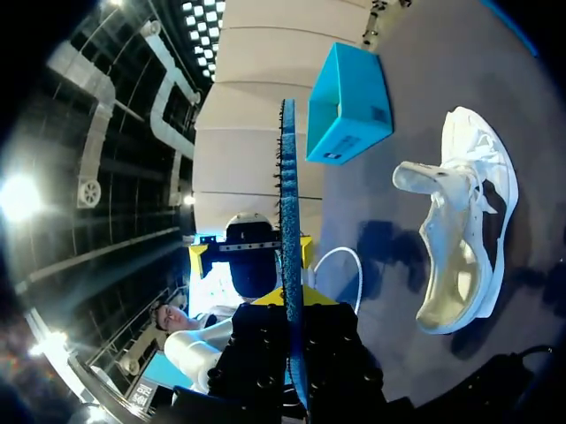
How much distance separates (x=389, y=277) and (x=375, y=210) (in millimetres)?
179

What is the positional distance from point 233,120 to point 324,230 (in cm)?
150.5

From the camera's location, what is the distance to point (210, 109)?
1.63 metres

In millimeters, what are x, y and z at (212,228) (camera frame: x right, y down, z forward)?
(-932, 124, 1950)

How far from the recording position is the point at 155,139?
3.96 metres

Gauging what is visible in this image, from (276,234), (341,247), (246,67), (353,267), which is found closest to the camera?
(276,234)

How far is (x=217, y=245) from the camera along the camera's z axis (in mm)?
224

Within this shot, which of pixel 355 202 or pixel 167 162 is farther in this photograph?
pixel 167 162

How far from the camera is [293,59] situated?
5.380 ft

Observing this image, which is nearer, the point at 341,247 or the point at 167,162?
the point at 341,247

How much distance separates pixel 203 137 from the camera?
5.384 ft

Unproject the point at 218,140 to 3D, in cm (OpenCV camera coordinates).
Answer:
(-78.3, -79.0, 167.5)

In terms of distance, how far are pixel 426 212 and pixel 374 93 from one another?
12.37 inches

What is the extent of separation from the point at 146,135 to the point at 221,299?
4.98m

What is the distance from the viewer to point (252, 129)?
5.520ft

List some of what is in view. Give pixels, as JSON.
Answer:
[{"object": "insole", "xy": [287, 202]}]

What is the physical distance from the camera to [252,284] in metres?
0.25

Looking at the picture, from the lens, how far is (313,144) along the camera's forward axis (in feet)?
2.30
